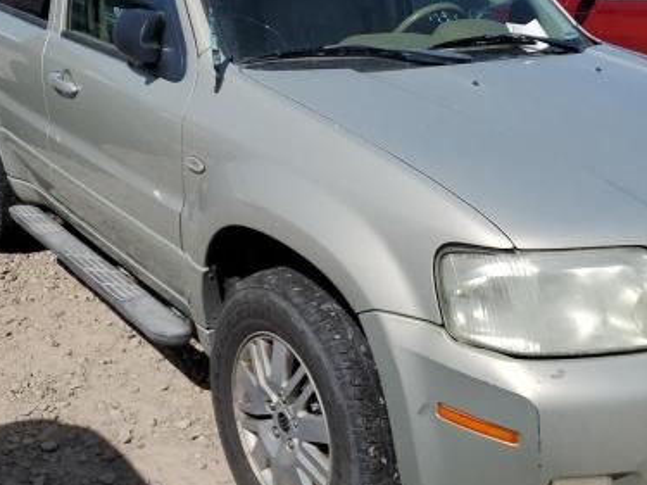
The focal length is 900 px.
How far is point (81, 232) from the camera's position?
4.00 meters

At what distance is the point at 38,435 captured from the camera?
3.39m

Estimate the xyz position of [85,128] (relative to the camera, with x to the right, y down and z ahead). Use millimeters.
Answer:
(-918, -442, 3515)

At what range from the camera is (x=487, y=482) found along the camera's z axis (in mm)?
2080

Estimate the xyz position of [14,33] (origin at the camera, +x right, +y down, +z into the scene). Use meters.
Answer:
(-1.39, -0.94, 4.10)

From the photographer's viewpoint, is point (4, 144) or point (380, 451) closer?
point (380, 451)

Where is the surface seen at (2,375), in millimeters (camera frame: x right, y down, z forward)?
(-1321, 545, 3832)

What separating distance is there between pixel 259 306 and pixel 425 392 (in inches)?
25.4

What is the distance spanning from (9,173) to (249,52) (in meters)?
2.19

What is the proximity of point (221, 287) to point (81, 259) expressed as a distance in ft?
3.55

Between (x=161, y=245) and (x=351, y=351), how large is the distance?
110 centimetres

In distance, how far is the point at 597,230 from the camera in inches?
80.5

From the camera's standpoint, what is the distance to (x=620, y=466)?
2.02 meters

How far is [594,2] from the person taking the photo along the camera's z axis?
22.6 feet

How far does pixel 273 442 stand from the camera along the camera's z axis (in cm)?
273

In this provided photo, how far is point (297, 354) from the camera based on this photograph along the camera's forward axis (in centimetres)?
243

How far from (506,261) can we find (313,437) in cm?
82

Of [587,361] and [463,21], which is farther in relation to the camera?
[463,21]

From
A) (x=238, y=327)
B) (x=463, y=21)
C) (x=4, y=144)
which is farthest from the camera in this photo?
(x=4, y=144)

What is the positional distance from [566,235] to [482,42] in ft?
4.76

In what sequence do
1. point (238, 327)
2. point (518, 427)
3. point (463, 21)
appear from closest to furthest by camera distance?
point (518, 427) < point (238, 327) < point (463, 21)

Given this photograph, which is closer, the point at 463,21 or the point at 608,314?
the point at 608,314

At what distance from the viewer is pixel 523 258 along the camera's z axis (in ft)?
6.61
